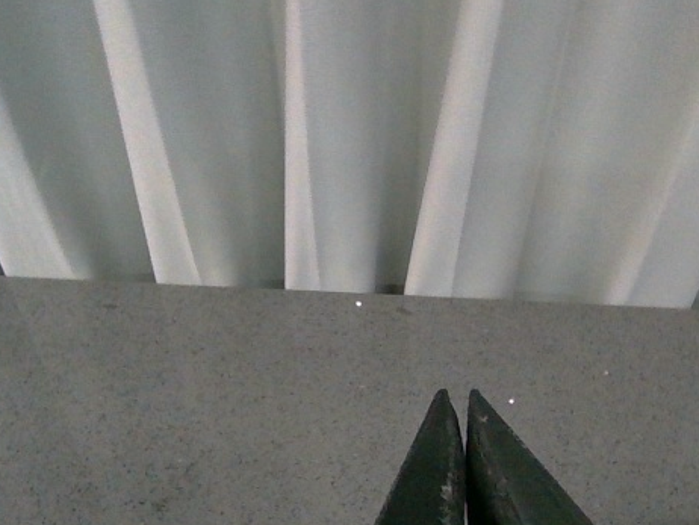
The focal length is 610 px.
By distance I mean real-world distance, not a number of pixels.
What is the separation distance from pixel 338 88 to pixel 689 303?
0.406 metres

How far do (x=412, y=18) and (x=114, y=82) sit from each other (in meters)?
0.238

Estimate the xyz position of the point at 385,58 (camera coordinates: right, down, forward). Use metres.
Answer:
(0.029, -0.160, 0.478)

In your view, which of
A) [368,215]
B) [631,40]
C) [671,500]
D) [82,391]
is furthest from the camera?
[368,215]

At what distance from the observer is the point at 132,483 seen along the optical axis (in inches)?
16.60

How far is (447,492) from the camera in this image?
0.072m

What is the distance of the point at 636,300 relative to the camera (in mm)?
580

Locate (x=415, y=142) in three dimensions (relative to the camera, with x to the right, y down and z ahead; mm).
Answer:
(59, -105, 535)

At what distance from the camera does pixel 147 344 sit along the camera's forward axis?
0.550m

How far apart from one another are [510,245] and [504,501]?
0.514 m

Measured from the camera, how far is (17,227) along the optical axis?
23.50 inches

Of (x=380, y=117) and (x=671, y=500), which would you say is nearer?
(x=671, y=500)

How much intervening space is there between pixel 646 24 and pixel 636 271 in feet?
0.733

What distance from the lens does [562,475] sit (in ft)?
1.369

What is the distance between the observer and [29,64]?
510 millimetres

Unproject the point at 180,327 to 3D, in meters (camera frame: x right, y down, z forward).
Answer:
(-0.156, 0.061, 0.571)

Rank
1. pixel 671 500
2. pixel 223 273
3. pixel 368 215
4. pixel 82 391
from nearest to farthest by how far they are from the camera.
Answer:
pixel 671 500, pixel 82 391, pixel 368 215, pixel 223 273

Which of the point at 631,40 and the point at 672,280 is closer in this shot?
the point at 631,40

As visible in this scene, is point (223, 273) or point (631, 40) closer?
point (631, 40)

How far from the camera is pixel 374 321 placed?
1.883ft

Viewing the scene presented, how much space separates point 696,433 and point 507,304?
0.680 feet

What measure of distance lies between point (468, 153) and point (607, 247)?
18.1 centimetres

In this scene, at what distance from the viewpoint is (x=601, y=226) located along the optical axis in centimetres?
55.2
